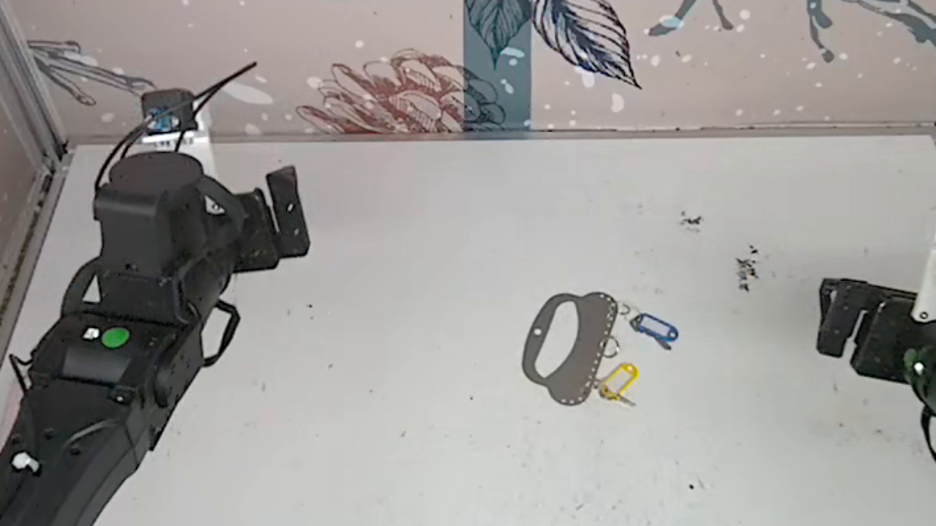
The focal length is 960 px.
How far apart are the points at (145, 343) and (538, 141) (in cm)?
79.8
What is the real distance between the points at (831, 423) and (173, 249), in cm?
69.9
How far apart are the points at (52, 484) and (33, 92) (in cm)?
86.4
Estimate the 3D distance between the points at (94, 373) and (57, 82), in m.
0.799
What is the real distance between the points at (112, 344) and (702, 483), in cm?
60.6
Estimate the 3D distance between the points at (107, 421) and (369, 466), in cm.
48.5
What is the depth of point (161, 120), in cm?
66.6
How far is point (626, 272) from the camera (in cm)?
111.7
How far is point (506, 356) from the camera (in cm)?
103.5
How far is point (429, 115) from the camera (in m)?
1.280
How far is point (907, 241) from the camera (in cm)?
114.1
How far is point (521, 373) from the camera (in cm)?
102.0
